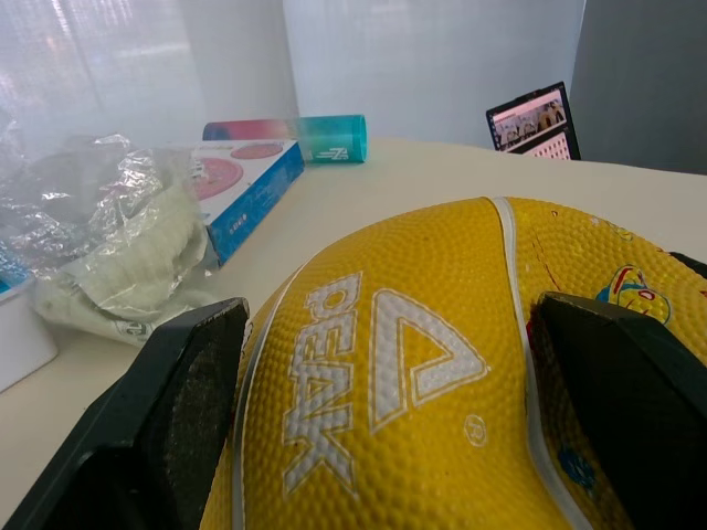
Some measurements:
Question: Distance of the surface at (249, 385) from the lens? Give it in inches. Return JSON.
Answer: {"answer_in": 3.3}

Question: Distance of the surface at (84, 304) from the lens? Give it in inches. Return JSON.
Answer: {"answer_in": 10.1}

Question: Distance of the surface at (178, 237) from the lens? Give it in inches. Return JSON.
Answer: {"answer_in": 11.7}

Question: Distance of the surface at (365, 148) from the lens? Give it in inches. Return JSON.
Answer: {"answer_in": 22.7}

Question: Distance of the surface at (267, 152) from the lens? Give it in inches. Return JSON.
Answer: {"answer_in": 19.2}

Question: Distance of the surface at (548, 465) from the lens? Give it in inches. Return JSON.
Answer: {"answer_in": 3.1}

